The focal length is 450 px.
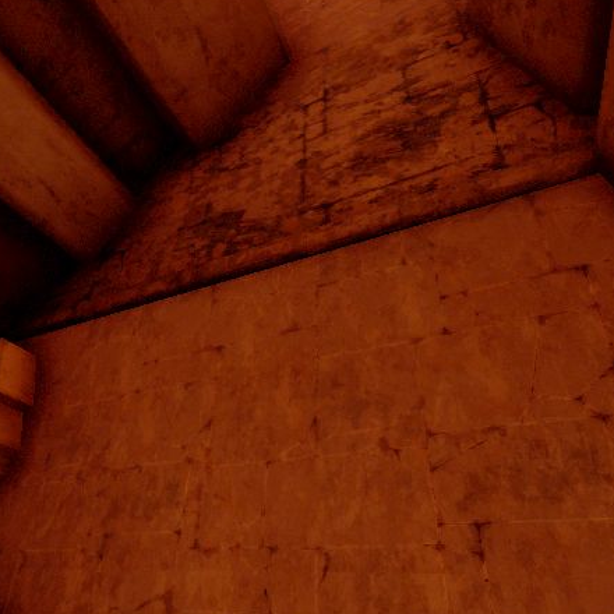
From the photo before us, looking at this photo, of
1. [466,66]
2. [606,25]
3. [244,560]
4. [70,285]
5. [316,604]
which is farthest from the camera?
[70,285]

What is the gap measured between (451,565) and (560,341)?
159 centimetres

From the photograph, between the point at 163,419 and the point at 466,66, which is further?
the point at 466,66

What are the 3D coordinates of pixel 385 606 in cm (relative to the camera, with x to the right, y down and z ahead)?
(47, 178, 248)

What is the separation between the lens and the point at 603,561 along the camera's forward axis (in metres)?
2.27

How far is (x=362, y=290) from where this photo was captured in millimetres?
3878

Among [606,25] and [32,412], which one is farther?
[32,412]

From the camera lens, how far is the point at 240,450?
3.45 metres

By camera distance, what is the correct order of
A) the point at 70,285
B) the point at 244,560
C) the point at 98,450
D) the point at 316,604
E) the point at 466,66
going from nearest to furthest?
the point at 316,604
the point at 244,560
the point at 98,450
the point at 466,66
the point at 70,285

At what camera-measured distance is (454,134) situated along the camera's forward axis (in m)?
4.49

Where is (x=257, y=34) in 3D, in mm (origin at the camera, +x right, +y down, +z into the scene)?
(-661, -3415, 6127)

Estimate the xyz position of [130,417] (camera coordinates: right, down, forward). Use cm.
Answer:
(-171, 108, 411)

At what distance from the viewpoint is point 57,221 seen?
18.2ft

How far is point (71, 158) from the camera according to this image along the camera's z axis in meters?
5.38

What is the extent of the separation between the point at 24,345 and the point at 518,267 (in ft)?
18.6

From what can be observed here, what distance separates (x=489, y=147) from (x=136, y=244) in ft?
13.5

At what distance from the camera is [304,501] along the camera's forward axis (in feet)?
9.90

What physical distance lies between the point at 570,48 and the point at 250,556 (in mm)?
4448

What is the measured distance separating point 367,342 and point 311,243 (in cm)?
128

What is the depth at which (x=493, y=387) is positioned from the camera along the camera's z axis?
9.84 ft

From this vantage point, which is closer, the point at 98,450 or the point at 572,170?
the point at 572,170

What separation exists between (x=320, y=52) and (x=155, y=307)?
4106 mm

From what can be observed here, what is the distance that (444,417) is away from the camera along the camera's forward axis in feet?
9.84
